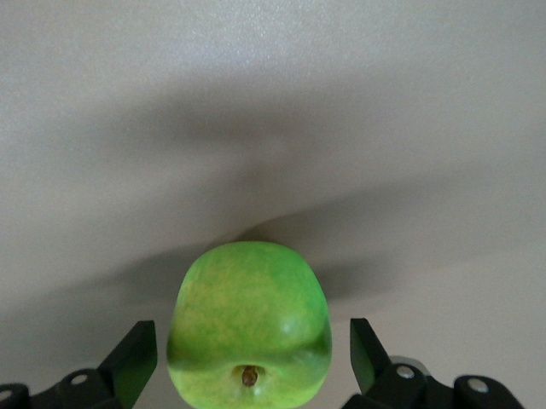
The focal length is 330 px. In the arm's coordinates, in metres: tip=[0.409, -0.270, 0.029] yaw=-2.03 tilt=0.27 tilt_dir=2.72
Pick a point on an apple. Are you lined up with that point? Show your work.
Apple: at (249, 345)
Going straight down, the gripper lands at: (253, 325)
Gap right in the image: about 0.000 m
Gap up in the image: about 0.014 m, after correcting for the viewing angle (in raw pixels, the point is below the landing spot)
Image right, in the arm's axes = (cos(yaw), sin(yaw)) = (cos(-2.03), sin(-2.03)) = (-0.443, -0.896)
Image up, in the arm's axes = (-sin(yaw), cos(yaw)) = (0.896, -0.443)
Move = gap right * image right + gap up * image up = 0.000 * (-0.443, -0.896) + 0.014 * (0.896, -0.443) = (0.013, -0.006) m
Goal = tip + move = (0.409, -0.270) + (0.013, -0.006) = (0.422, -0.276) m
Distance to move = sqrt(0.013^2 + (-0.006)^2) = 0.014 m
Lined up (within 0.02 m)? 0.014 < 0.02, so yes
